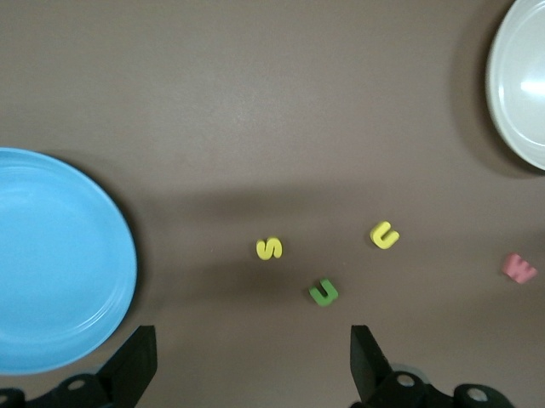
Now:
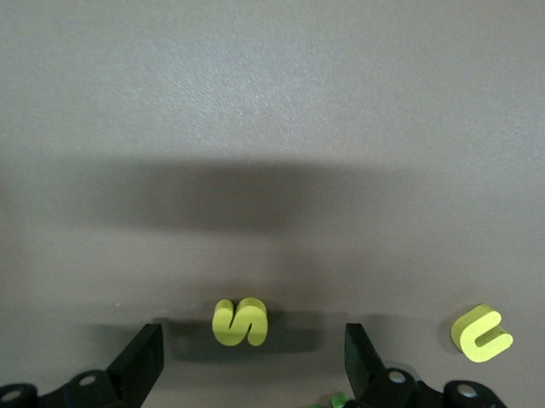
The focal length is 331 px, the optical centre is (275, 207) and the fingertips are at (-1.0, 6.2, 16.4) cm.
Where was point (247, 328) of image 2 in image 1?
[272, 249]
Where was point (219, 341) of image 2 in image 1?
[260, 258]
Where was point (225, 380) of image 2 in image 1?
[266, 279]
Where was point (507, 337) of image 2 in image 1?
[396, 233]
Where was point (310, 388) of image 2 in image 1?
[308, 276]
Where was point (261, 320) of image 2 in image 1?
[278, 244]
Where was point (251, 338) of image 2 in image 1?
[275, 254]
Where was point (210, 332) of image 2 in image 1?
[256, 257]
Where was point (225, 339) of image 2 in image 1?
[263, 257]
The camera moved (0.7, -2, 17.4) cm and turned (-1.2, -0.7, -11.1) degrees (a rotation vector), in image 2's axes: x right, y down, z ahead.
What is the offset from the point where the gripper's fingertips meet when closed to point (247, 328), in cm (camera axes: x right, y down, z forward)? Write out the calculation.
In image 1: (272, 249)
Lens distortion: small
With the camera's turn undone = (272, 249) rotated by (1.2, 0.7, 11.1) degrees = (269, 241)
Parallax in y = 241 - 328 = -87 px
Pixels from centre = 241 - 207 = 34 px
Depth = (focal length * move down - pixels from centre * move ahead) / parallax = (331 * (-2) - 34 * 17.4) / (-87) = (-662 - 591.6) / (-87) = -1253.6 / (-87) = 14.4 cm
Right of the camera = (x - centre x) * depth / focal length = (247 - 275) * 14.4 / 331 = -1.2 cm
Down from the camera = (y - centre y) * depth / focal length = (328 - 207) * 14.4 / 331 = 5.3 cm
Offset = (right, down, depth) - fingertips = (-1.2, 5.3, 14.4) - (-1.0, 6.2, 16.4) = (-0.2, -0.9, -2.0) cm
Is that point where the fingertips would close? maybe
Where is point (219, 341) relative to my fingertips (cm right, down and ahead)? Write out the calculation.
In image 1: (260, 258)
Lens distortion: small
With the camera's turn undone = (260, 258) rotated by (1.2, 0.7, 11.1) degrees = (255, 248)
Parallax in y = 248 - 341 = -93 px
Pixels from centre = 248 - 207 = 41 px
Depth = (focal length * move down - pixels from centre * move ahead) / parallax = (331 * (-2) - 41 * 17.4) / (-93) = (-662 - 713.4) / (-93) = -1375.4 / (-93) = 14.8 cm
Right of the camera = (x - centre x) * depth / focal length = (219 - 275) * 14.8 / 331 = -2.5 cm
Down from the camera = (y - centre y) * depth / focal length = (341 - 207) * 14.8 / 331 = 6.0 cm
Offset = (right, down, depth) - fingertips = (-2.5, 6.0, 14.8) - (-1.0, 6.2, 16.4) = (-1.5, -0.2, -1.6) cm
Is that point where the fingertips would close? yes
